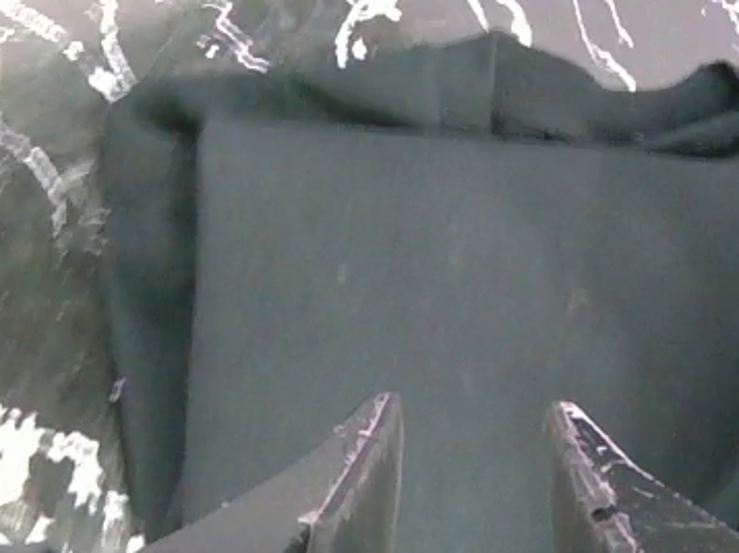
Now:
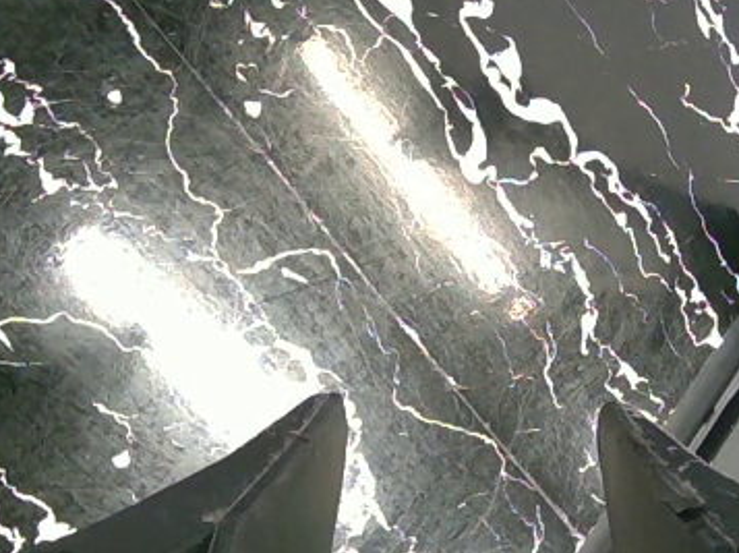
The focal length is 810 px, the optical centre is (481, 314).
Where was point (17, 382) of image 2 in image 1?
out of view
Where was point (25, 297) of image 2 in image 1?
out of view
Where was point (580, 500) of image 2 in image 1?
out of view
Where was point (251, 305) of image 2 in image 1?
out of view
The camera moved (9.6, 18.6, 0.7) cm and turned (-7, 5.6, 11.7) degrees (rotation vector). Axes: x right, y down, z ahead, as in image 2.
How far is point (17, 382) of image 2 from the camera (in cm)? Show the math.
Match in image 1: out of view, so can't triangulate
Depth ≈ 26.2 cm
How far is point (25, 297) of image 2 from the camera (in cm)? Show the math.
Match in image 1: out of view, so can't triangulate
Depth ≈ 26.3 cm
